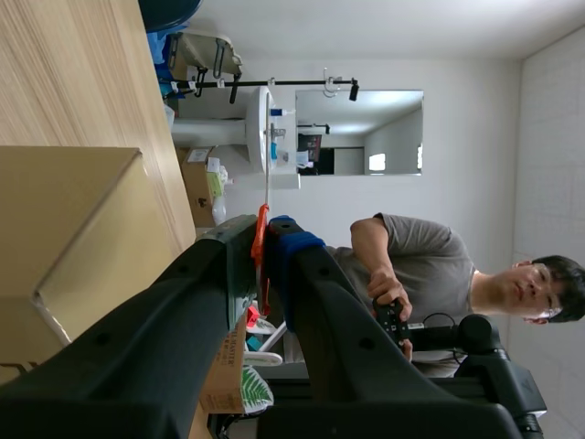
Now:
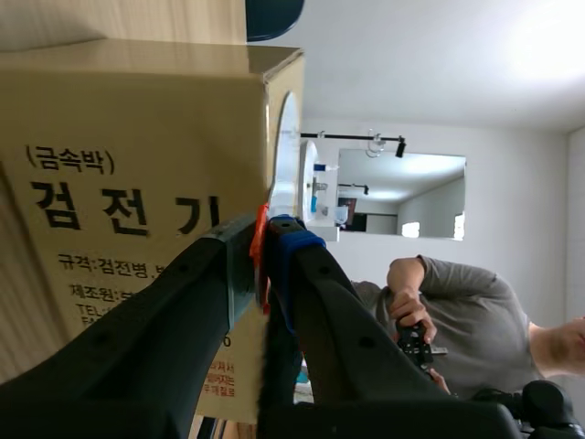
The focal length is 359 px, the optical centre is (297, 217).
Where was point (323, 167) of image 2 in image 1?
[279, 112]
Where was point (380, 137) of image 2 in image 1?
[332, 81]
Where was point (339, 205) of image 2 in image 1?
[299, 149]
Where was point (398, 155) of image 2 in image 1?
[352, 98]
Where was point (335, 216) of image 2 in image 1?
[296, 161]
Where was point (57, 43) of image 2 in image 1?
out of view
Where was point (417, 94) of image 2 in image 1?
[369, 28]
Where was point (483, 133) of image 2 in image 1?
[439, 65]
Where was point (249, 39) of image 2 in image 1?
[148, 31]
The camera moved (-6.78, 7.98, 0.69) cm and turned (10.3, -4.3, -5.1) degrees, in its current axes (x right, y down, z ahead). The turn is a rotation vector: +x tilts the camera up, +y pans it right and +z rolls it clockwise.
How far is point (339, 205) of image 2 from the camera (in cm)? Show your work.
In image 1: (299, 149)
Lens distortion: small
With the camera's turn undone = (299, 149) rotated by (-10.3, 4.3, 5.1) degrees = (329, 216)
Shift in y = 216 − 205 = 11 px
Pixels from centre = 216 − 217 = -1 px
Depth = (focal length × move down − pixels from centre × move ahead) / shift = (359 × 7.98 − (-1) × 0.69) / 11 = (2864.82 − (-0.69)) / 11 = 2865.51 / 11 = 260.5 cm
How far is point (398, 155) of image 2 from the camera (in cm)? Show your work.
In image 1: (352, 98)
Lens distortion: small
With the camera's turn undone = (352, 98) rotated by (-10.3, 4.3, 5.1) degrees = (384, 171)
Shift in y = 171 − 155 = 16 px
Pixels from centre = 171 − 217 = -46 px
Depth = (focal length × move down − pixels from centre × move ahead) / shift = (359 × 7.98 − (-46) × 0.69) / 16 = (2864.82 − (-31.74)) / 16 = 2896.56 / 16 = 181.0 cm
